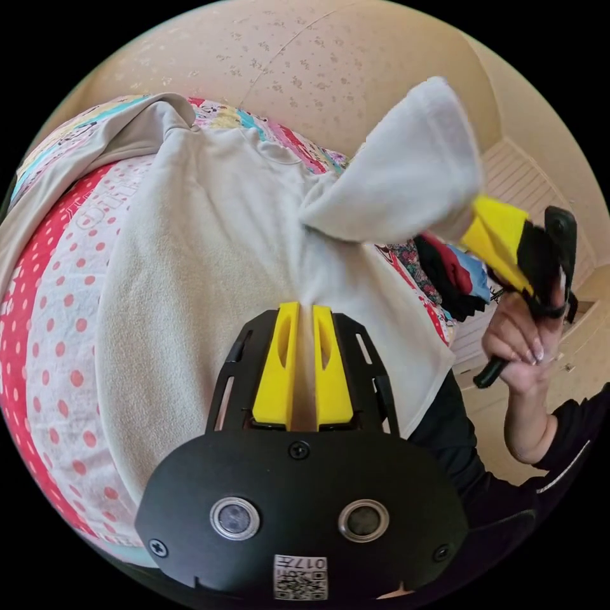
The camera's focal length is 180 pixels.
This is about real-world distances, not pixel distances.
The distance from the spot at (232, 267) to the spot at (269, 293) is 1.5 inches.
Seen from the camera, of the spot at (342, 272) and the spot at (285, 257) the further one is the spot at (342, 272).
Depth-wise, of the spot at (269, 293) and the spot at (199, 373), the nearer is the spot at (199, 373).
The segment joining the spot at (199, 373) and the spot at (311, 230) has a length of 8.4 inches.
Taking depth into account, the spot at (342, 272) and the spot at (285, 257) are 3.1 inches apart.
The spot at (232, 267) appears at a camera distance of 5.4 inches.
The picture puts the spot at (311, 230) at a depth of 9.0 inches.
The spot at (154, 359) is at a depth of 2.7 inches.
